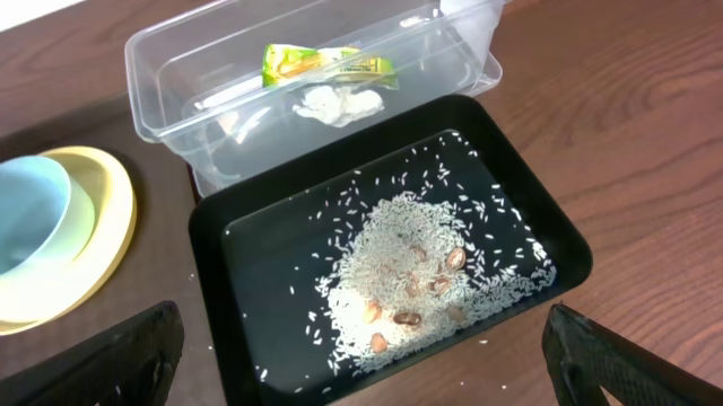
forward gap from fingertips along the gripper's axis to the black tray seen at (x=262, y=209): 23.1cm
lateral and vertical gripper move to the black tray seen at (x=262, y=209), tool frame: left 8.9cm / down 7.5cm
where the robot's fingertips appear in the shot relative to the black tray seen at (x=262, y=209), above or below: below
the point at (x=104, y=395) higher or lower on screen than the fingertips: lower
